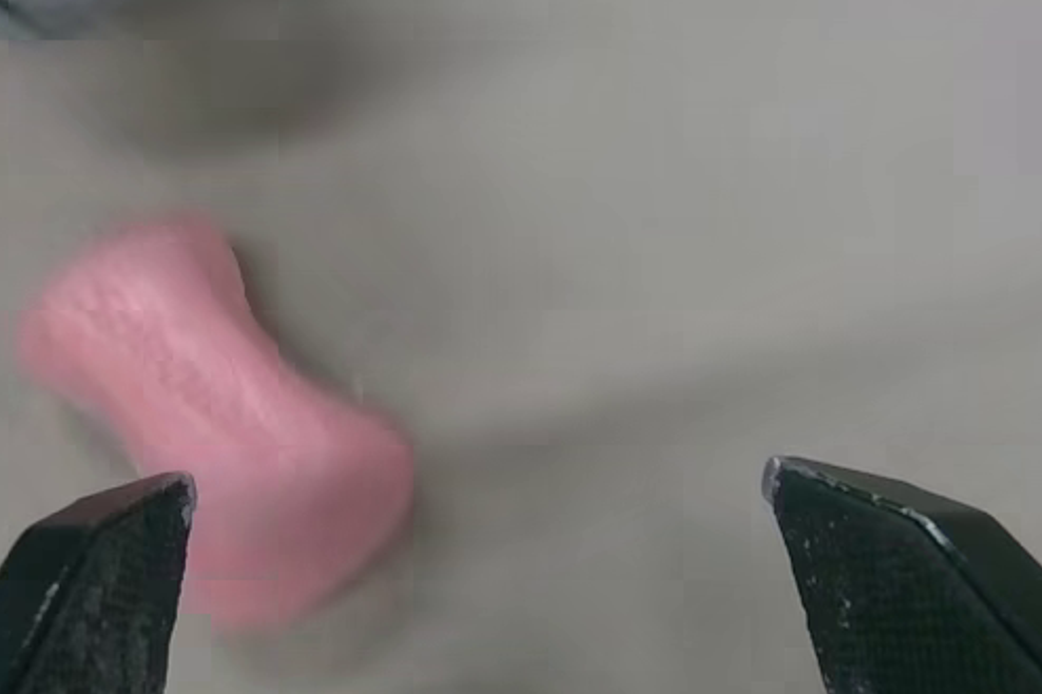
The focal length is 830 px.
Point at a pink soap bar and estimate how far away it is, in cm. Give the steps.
Location: (144, 332)
Edge pixels: (102, 245), (340, 586)
Size in the image = sqrt((340 - 102)^2 + (586 - 245)^2) = 416 px
Actual size ≈ 8.4 cm
Distance = focal length * actual size / size in the image = 830 * 8.4 / 416 = 16.8 cm
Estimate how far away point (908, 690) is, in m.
0.073
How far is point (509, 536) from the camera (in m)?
0.161
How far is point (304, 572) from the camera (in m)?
0.147
